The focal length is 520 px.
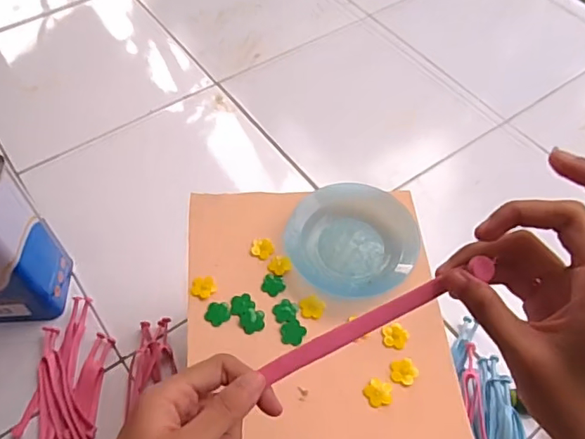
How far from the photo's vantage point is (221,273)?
0.510 meters

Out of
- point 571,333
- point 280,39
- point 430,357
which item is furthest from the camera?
point 280,39

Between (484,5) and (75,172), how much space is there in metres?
0.988

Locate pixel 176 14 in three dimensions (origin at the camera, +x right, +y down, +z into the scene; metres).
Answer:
(-0.244, -0.433, 1.094)

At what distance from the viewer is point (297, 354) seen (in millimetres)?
273

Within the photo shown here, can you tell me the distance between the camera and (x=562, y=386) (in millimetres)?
225

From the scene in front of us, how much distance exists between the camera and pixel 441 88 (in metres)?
1.049

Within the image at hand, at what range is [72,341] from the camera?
69.5cm

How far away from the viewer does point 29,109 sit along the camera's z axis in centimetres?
91.8

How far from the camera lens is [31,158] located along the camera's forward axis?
2.900ft

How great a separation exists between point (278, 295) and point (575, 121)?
0.739m

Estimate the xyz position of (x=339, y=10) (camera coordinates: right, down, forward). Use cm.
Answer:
(10.2, -45.7, 113.3)

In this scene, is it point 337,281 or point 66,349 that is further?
point 66,349

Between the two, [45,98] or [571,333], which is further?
[45,98]

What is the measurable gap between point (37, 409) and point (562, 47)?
1.235m

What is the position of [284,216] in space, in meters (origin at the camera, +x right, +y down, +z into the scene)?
(-0.008, -0.003, 0.539)

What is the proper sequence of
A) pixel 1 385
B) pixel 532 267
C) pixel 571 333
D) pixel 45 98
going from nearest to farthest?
pixel 571 333
pixel 532 267
pixel 1 385
pixel 45 98

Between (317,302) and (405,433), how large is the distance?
13.8 centimetres

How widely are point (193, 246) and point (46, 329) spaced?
12.80 inches

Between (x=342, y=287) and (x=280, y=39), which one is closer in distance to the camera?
(x=342, y=287)

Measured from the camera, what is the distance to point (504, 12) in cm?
121.4

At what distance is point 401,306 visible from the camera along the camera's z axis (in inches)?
10.80

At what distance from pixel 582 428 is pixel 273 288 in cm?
31.5
